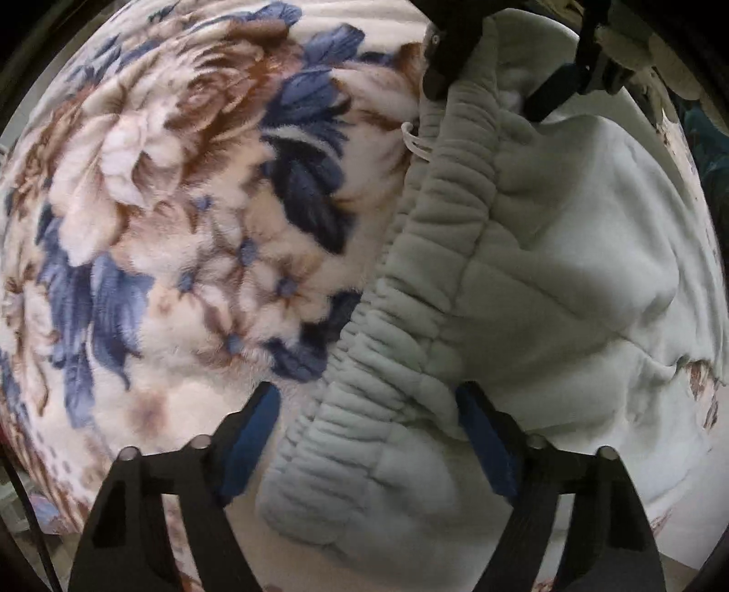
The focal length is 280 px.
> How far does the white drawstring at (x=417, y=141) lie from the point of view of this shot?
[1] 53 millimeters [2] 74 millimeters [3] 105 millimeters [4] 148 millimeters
[3]
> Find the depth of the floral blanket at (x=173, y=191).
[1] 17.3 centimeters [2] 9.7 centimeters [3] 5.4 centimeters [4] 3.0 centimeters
[2]
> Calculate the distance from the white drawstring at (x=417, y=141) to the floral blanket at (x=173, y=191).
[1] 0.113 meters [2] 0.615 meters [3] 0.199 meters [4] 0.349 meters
[1]
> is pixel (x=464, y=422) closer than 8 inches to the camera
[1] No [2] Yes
[2]
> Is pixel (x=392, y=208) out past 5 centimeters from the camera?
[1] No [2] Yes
[2]
